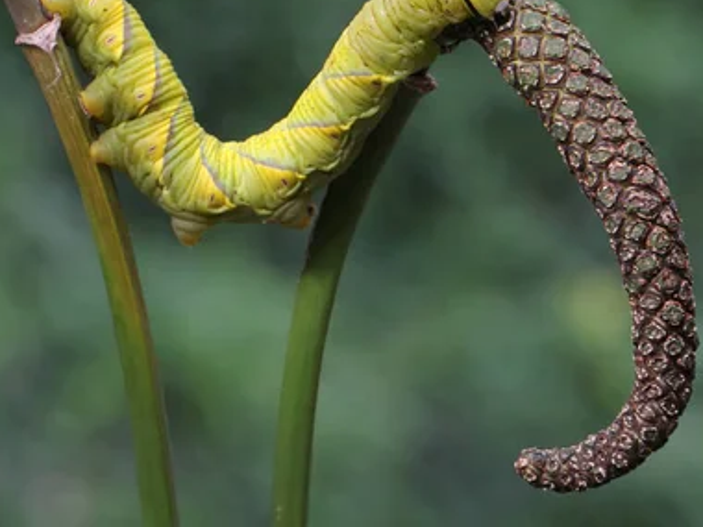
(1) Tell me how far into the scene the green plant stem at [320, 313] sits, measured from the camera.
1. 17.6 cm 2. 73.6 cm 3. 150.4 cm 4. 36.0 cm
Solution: 4. 36.0 cm
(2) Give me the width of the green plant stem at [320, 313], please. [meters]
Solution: 0.006 m
